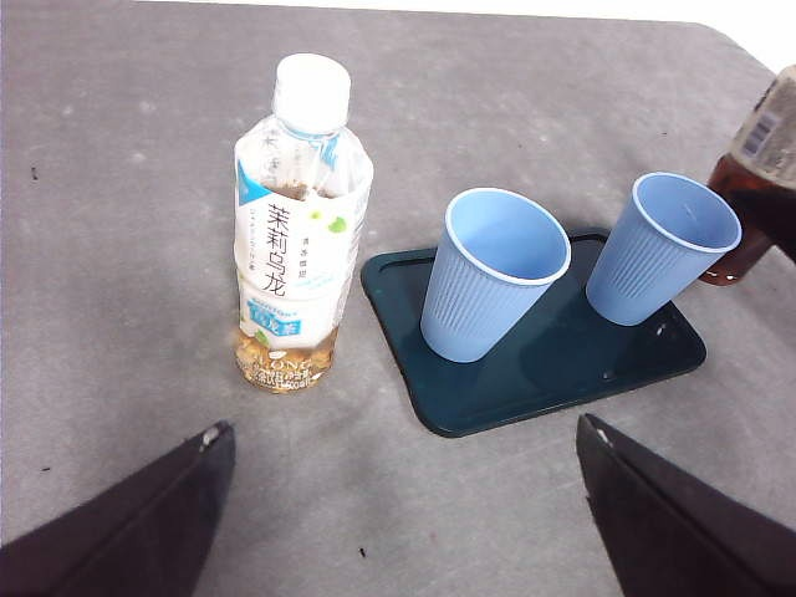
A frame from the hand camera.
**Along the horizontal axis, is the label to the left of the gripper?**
No

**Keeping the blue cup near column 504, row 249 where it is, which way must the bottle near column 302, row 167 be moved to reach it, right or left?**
Right

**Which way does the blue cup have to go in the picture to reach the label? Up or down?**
Up

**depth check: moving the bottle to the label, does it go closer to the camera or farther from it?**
Farther

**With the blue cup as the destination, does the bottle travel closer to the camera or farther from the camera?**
Farther

